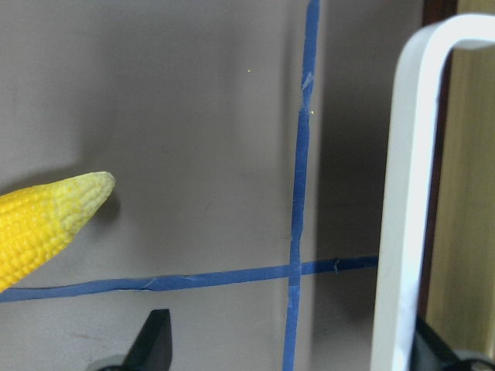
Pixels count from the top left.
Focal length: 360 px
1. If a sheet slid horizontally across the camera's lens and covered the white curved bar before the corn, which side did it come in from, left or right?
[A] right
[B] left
A
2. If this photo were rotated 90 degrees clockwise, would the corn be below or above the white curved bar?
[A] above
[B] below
A
